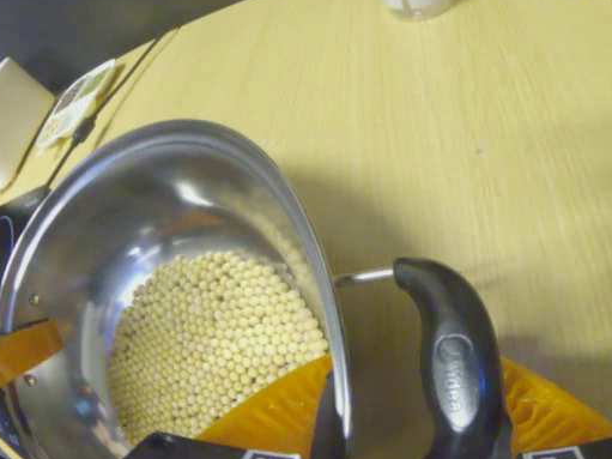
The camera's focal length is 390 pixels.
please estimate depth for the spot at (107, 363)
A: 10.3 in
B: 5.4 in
A: 10.3 in
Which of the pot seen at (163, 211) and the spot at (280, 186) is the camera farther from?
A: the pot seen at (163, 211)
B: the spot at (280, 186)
A: the pot seen at (163, 211)
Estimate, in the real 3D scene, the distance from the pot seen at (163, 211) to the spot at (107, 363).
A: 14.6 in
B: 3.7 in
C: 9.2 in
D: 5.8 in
D: 5.8 in
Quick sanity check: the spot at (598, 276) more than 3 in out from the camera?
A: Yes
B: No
A: Yes
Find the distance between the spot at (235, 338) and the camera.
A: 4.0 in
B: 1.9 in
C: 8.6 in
C: 8.6 in
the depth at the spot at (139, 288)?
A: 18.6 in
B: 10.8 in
B: 10.8 in
